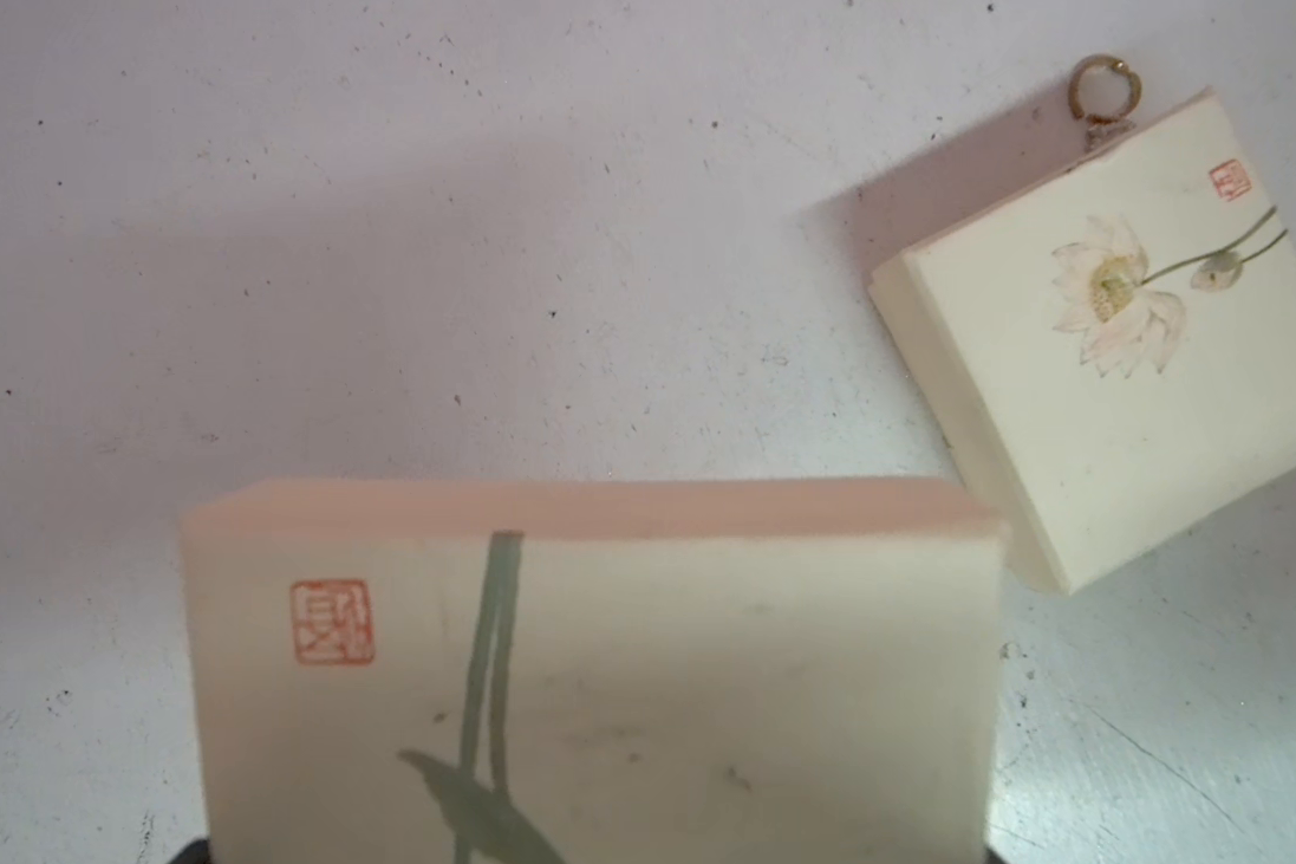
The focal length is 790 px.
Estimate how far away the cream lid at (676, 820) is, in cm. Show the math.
True span ≈ 8.2 cm
Opposite edges: (208, 820), (988, 820)
Span in pixels = 988 − 208 = 780 px
Distance from the camera = focal length × true span / span in pixels = 790 × 8.2 / 780 = 8.3 cm
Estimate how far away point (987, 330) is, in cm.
19.1
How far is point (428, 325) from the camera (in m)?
0.227
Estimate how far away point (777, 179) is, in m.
0.229
